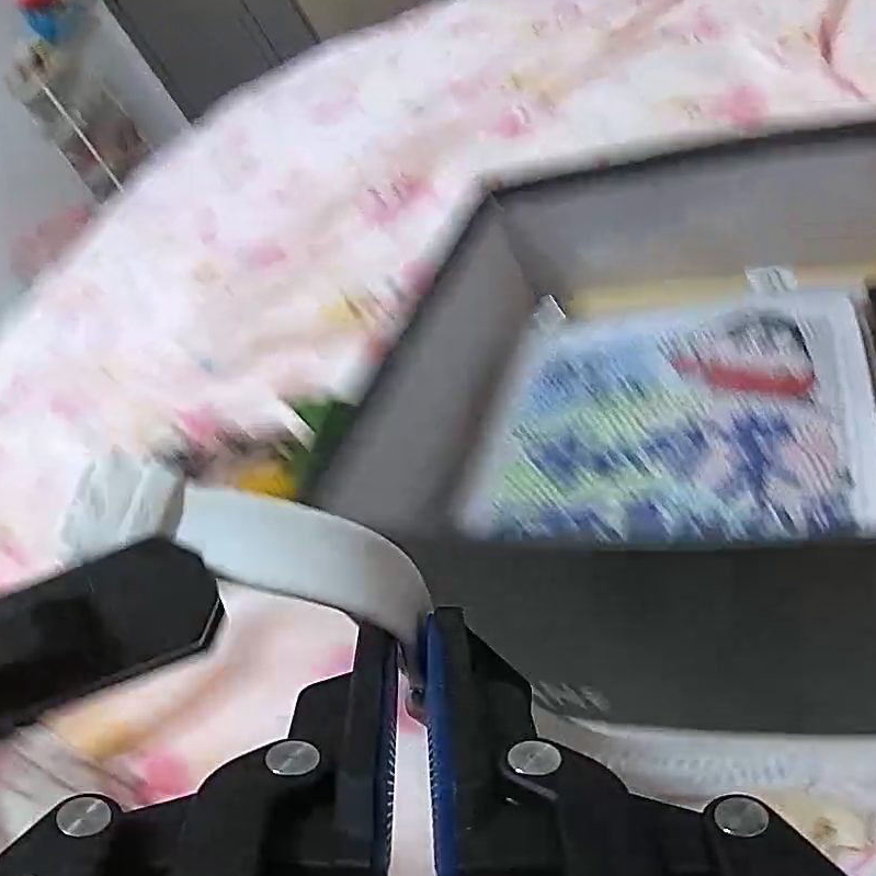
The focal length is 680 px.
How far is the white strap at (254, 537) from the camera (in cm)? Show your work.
Physical size: about 1.4 cm
Edge pixels: (243, 583), (266, 496)
Apparent size = sqrt((266 - 243)^2 + (583 - 496)^2) = 90 px
Depth = focal length * physical size / apparent size = 680 * 1.4 / 90 = 10.6 cm
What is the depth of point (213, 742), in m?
0.278
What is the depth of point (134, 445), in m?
0.517
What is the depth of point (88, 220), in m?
2.320
